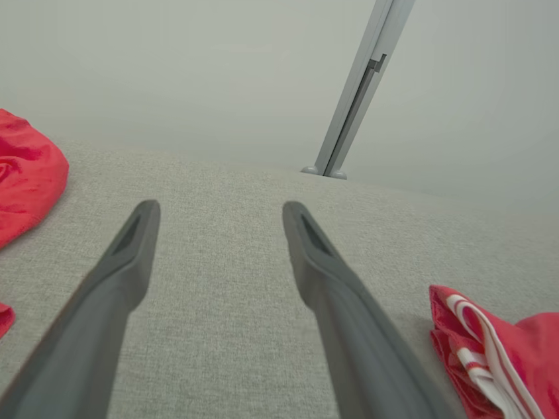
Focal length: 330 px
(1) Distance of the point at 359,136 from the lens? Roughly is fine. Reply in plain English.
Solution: Looks like 73 centimetres.
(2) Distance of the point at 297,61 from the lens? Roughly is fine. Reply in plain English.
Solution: Looks like 62 centimetres.
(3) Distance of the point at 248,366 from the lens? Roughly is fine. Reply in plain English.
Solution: Looks like 20 centimetres.
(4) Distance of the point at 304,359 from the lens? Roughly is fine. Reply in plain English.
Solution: Looks like 21 centimetres.
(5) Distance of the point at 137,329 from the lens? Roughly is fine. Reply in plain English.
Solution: Looks like 19 centimetres.
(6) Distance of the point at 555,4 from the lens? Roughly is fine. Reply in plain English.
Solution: Looks like 62 centimetres.
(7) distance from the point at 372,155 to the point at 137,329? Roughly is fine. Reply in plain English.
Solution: It's about 67 centimetres.
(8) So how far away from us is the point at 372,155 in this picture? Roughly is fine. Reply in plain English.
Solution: Maybe 77 centimetres.
